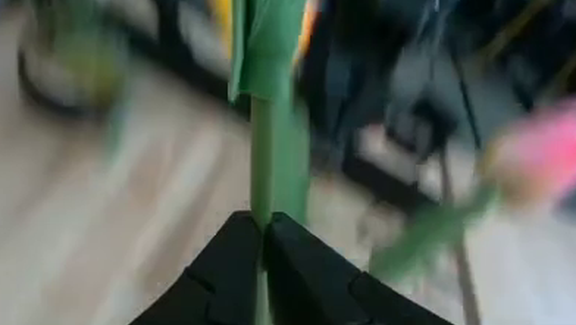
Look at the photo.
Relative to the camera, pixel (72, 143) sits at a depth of 432 mm.
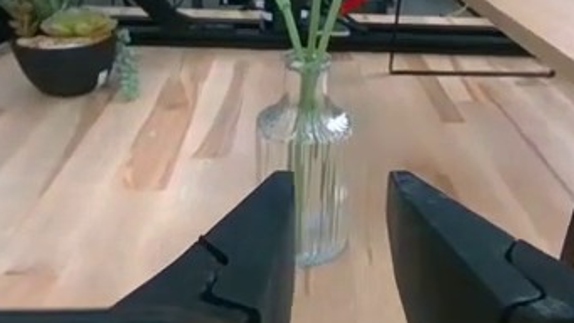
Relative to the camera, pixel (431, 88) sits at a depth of 594 mm.
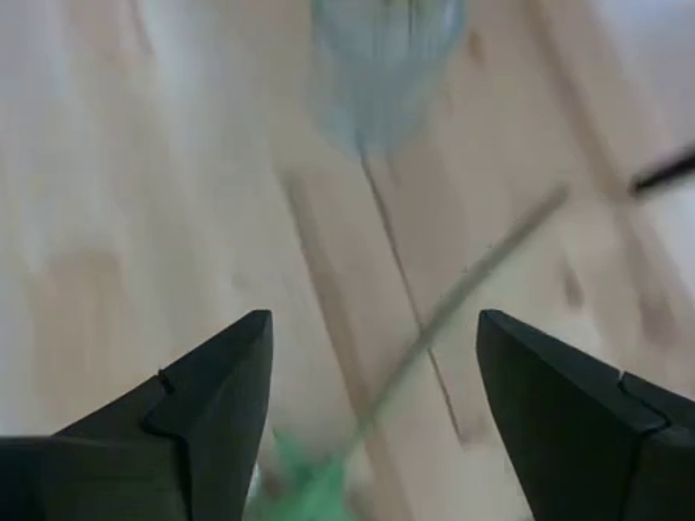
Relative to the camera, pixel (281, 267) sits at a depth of 253 mm.
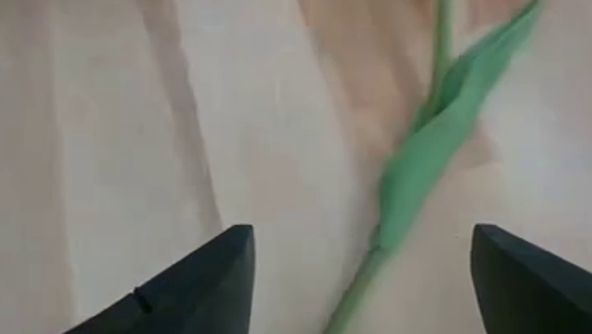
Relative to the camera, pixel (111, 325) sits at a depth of 68 mm.
